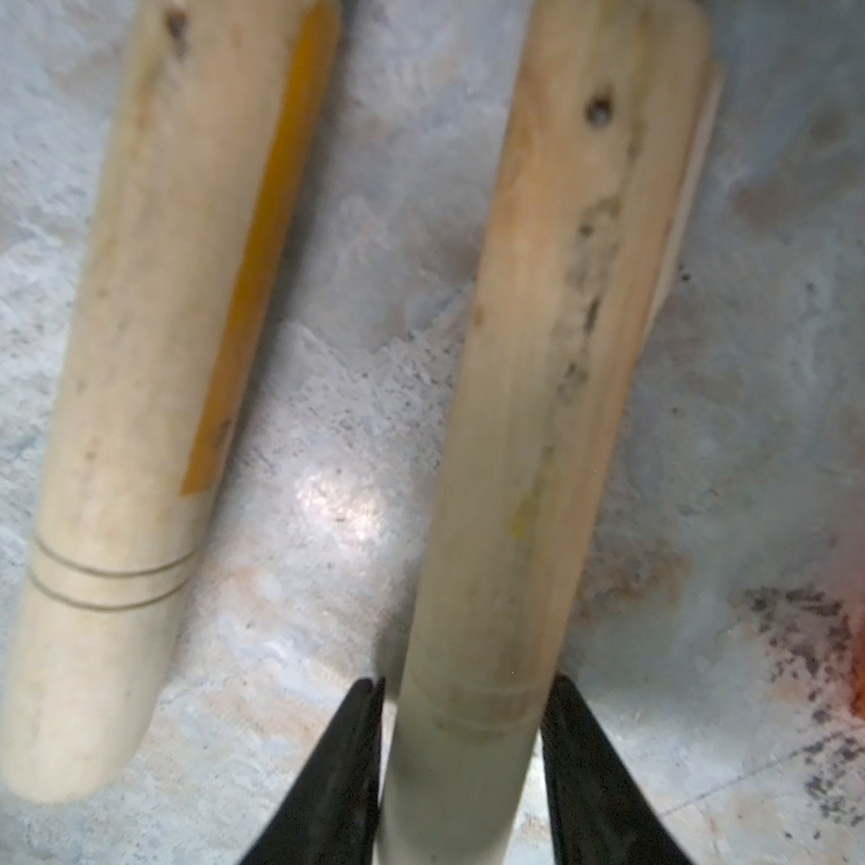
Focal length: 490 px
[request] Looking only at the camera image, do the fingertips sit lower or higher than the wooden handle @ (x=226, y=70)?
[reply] In the camera image, the fingertips appear lower than the wooden handle @ (x=226, y=70).
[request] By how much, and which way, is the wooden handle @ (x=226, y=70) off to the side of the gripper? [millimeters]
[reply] Roughly 26 mm left.
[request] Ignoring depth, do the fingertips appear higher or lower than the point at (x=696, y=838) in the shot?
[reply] In the shot, the fingertips appear higher than the point at (x=696, y=838).
